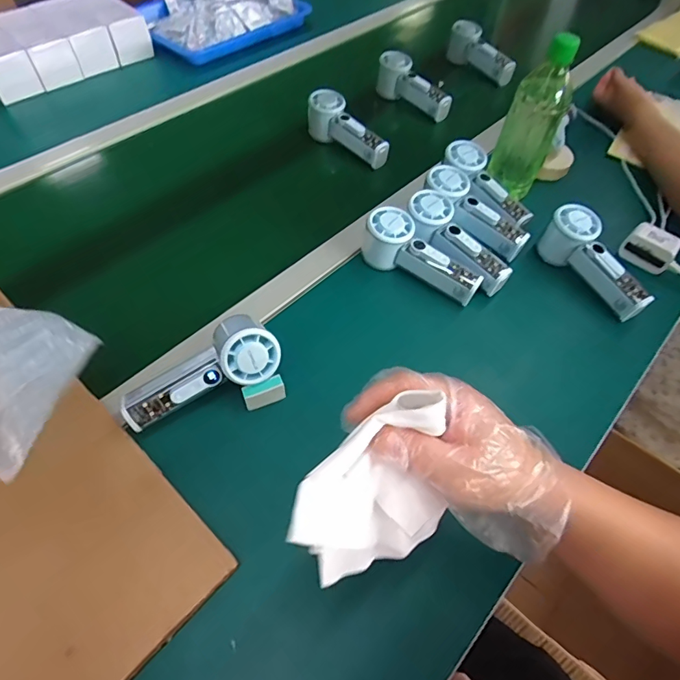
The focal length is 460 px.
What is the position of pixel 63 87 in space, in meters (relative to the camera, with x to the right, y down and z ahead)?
(-0.486, -0.443, 0.800)

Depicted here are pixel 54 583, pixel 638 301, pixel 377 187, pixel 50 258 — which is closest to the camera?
pixel 54 583

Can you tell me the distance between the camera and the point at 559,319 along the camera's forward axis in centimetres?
61.8

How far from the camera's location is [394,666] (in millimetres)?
355

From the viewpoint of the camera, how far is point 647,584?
0.30 metres

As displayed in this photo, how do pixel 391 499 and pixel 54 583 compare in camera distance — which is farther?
pixel 54 583

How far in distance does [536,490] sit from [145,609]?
30.0 cm

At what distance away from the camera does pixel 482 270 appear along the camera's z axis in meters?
0.53

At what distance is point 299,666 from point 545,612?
452mm

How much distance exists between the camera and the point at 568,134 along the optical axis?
0.68 m

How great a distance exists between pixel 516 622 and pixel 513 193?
1.984 feet

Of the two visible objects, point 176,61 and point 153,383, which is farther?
point 176,61

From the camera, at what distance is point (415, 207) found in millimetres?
553

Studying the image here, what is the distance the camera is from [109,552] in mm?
355

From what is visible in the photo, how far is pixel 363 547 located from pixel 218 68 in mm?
915

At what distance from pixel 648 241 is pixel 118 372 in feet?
2.30

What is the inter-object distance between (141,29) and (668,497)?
4.115ft

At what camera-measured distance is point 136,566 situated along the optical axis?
35.6cm

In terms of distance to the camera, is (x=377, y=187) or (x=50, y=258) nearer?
(x=50, y=258)

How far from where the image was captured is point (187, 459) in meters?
0.44

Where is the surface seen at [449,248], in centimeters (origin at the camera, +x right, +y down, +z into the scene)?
(13.2, -11.0, 54.8)

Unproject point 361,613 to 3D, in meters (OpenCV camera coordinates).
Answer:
(0.018, 0.222, 0.369)

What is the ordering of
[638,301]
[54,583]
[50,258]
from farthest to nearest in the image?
[50,258] → [638,301] → [54,583]
